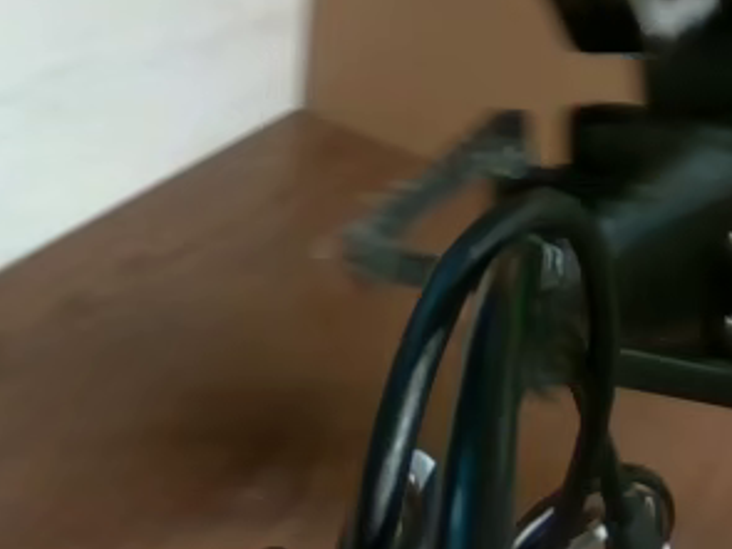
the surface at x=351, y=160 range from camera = 94 cm
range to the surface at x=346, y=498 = 54 cm
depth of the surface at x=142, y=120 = 77 cm
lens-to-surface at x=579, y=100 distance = 85 cm
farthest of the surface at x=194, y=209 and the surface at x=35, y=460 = the surface at x=194, y=209
